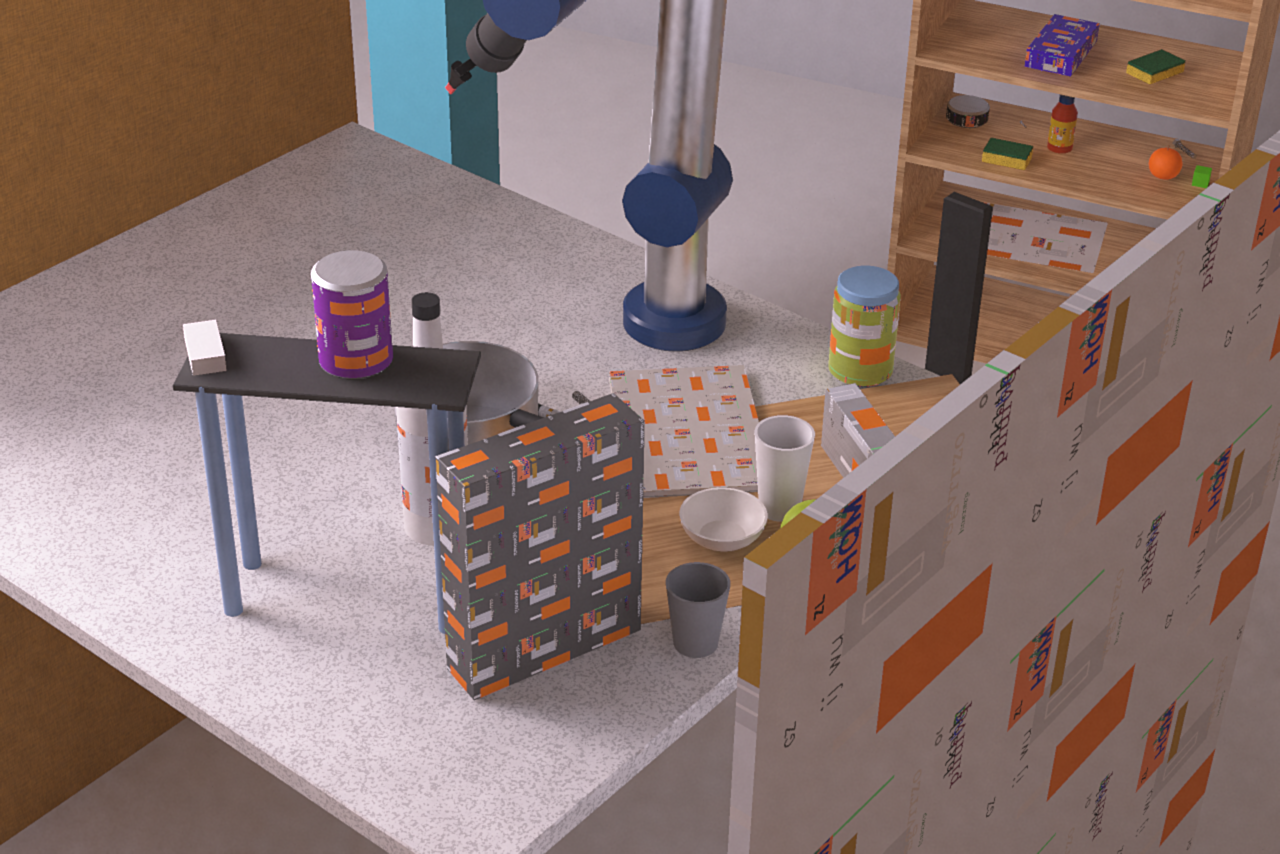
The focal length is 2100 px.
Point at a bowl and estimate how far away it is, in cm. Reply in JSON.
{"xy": [723, 518], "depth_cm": 238.8}
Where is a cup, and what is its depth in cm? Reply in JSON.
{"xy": [697, 607], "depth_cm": 215.1}
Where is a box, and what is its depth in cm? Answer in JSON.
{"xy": [541, 543], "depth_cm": 208.2}
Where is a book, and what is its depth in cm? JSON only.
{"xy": [693, 427], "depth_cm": 252.4}
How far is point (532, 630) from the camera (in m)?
2.14
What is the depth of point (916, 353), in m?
4.32
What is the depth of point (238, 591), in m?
2.23
